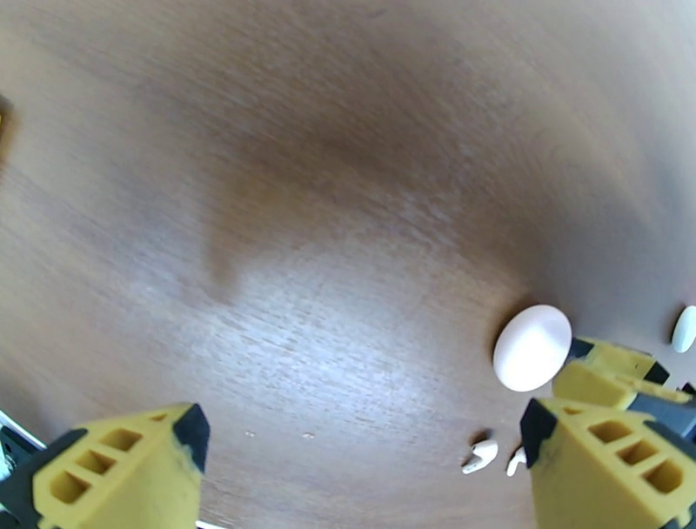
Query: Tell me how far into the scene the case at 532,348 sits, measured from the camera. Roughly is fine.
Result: Roughly 0.17 m
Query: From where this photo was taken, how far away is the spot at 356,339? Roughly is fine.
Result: Roughly 0.16 m
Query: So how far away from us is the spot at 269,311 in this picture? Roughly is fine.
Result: Roughly 0.15 m
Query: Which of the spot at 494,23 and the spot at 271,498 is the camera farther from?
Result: The spot at 271,498
